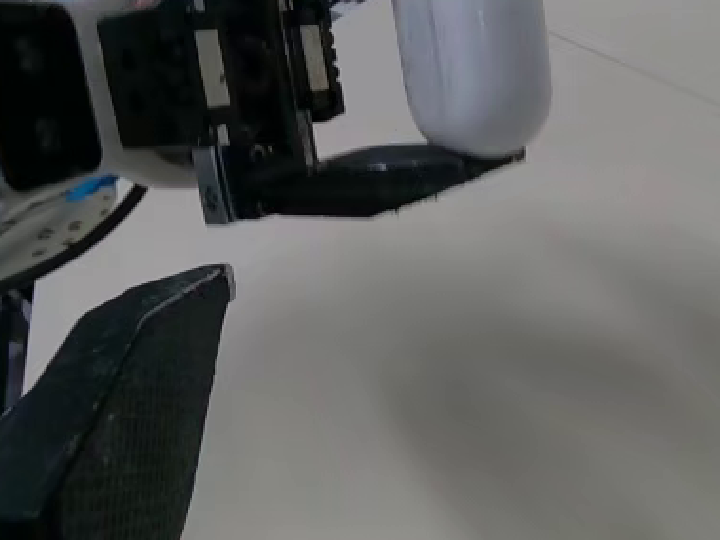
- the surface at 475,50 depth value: 12.3 cm
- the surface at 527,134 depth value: 13.4 cm
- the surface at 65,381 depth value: 7.1 cm
